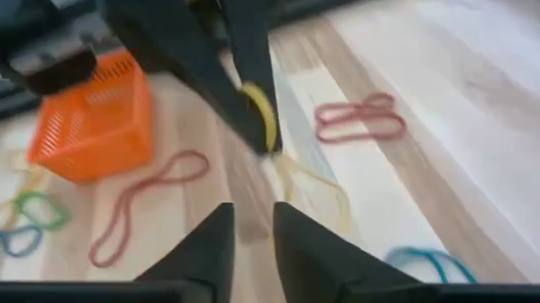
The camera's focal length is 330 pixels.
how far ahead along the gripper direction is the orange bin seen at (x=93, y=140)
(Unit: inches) 7.4 in.
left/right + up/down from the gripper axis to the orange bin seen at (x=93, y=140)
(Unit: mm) Left by 127 mm, then down by 33 mm.
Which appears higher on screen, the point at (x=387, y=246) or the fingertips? The fingertips.
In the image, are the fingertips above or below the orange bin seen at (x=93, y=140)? Below.
